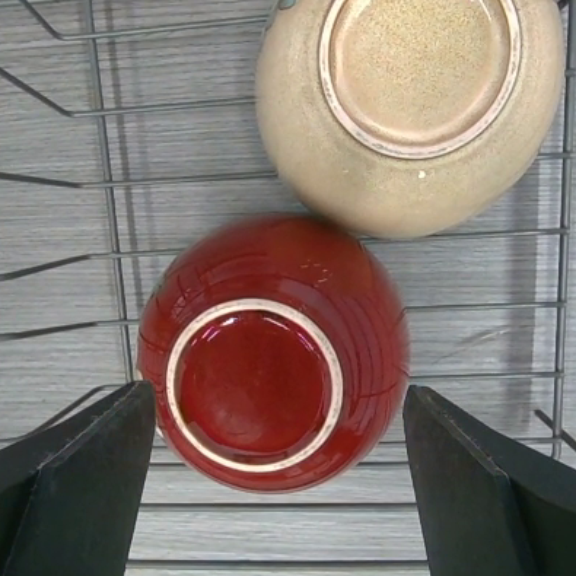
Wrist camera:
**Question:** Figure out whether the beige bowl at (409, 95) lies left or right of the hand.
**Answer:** right

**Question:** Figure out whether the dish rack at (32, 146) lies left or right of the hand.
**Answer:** left

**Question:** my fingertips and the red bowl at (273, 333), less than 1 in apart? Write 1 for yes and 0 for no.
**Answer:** 0

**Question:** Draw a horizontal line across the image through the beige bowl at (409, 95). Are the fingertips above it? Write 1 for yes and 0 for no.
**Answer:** 0

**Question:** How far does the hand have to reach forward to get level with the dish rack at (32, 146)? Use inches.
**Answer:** ~6.1 in

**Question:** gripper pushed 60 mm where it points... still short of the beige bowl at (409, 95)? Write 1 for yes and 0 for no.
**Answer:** 1

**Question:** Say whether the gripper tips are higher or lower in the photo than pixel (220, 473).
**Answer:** higher

